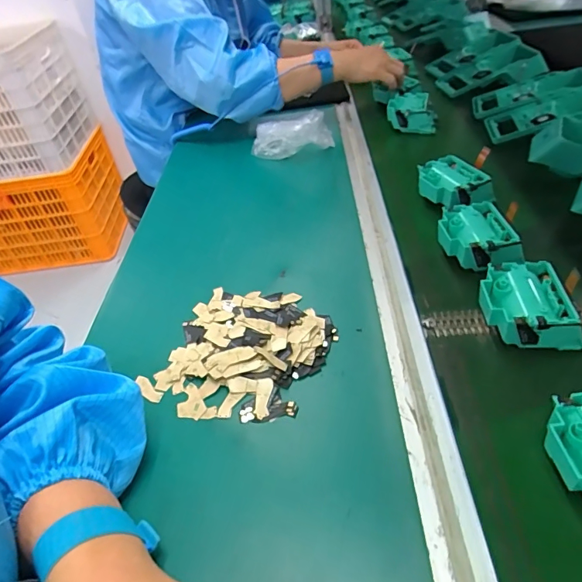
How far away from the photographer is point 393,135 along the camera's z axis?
759 mm

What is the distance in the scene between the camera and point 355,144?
0.702 m

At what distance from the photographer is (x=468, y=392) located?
0.351 m

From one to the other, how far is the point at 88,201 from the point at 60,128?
11.28 inches

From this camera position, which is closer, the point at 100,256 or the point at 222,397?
the point at 222,397

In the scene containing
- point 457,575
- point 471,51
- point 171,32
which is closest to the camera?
point 457,575

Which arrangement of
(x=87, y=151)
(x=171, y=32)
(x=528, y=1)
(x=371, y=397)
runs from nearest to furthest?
(x=371, y=397), (x=171, y=32), (x=528, y=1), (x=87, y=151)

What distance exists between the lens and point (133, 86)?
0.823 meters

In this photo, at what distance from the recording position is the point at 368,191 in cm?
60.2

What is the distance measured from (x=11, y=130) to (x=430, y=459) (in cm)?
163.1

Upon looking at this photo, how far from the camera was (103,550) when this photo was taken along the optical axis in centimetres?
23.3

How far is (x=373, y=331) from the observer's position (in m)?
0.410

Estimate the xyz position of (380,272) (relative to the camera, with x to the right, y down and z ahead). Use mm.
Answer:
(98, -20, 469)

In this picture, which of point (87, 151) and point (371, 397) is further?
point (87, 151)

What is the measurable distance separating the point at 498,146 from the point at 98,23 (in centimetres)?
73.6

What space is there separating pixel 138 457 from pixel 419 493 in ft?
0.669

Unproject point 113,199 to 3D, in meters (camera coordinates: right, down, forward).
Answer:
(-0.740, -0.383, 1.794)

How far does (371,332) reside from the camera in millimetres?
410

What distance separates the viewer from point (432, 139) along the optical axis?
72.1cm

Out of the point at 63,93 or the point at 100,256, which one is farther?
the point at 100,256

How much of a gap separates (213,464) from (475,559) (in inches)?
7.46

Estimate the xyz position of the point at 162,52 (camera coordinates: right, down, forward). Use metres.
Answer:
(-0.216, -0.403, 0.722)

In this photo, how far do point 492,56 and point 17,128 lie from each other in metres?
1.416
